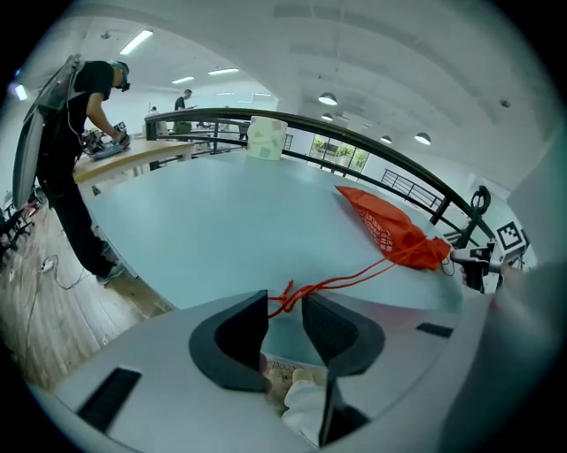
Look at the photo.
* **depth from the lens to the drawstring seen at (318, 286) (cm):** 13.2
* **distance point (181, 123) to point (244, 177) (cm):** 219.9
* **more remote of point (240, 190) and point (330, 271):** point (240, 190)
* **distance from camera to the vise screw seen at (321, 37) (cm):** Vise screw not visible
